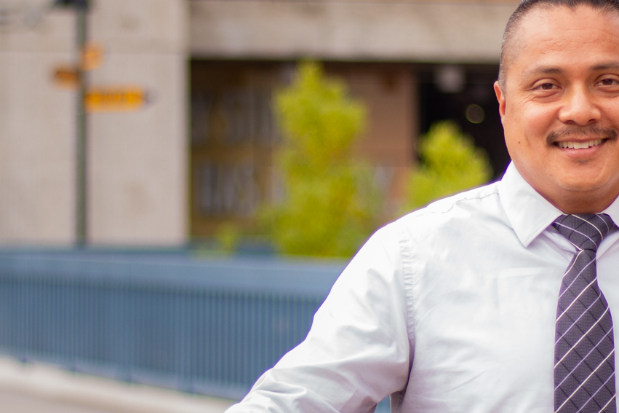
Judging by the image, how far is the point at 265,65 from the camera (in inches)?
1211

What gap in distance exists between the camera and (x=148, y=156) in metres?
27.1

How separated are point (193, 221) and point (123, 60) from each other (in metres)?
4.57

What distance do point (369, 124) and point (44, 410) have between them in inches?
704

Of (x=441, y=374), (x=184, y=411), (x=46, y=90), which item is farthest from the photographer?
(x=46, y=90)

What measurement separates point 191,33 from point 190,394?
1614 centimetres

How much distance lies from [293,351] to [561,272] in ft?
1.42

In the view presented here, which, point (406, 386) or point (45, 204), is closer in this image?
point (406, 386)

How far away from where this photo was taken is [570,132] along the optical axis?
264cm

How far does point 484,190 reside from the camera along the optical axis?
8.96ft

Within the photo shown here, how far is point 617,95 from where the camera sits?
265 centimetres

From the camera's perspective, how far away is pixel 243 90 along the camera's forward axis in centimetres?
3059

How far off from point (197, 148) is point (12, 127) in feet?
15.8

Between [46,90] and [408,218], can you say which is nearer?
[408,218]

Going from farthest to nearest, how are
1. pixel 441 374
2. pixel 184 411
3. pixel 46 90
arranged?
pixel 46 90 → pixel 184 411 → pixel 441 374

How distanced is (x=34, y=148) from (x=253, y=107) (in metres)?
5.13

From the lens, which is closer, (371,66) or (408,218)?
(408,218)

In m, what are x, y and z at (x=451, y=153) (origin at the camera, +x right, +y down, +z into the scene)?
(1.34, -0.50, 16.05)

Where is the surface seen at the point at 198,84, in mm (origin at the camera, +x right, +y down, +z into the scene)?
(-2006, -2200, 30589)

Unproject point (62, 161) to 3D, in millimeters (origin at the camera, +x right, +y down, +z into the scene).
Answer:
(-3947, -723, 26890)

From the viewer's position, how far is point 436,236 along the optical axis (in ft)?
8.56

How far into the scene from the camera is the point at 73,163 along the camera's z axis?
26.8 meters

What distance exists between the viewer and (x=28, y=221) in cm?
2665
